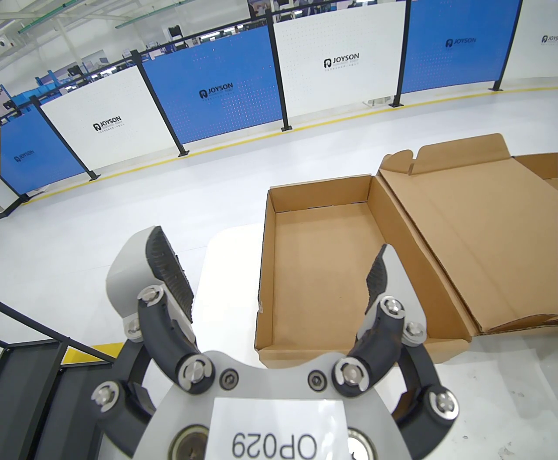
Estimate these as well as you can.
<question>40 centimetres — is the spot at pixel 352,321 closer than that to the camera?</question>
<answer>Yes.</answer>
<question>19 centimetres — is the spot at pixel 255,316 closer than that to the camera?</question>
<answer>No.</answer>
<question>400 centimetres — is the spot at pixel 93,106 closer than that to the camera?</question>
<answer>Yes.</answer>
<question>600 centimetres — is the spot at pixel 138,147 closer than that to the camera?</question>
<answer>Yes.</answer>
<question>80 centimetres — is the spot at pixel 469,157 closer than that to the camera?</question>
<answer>Yes.</answer>
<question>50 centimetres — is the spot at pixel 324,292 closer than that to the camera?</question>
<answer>Yes.</answer>
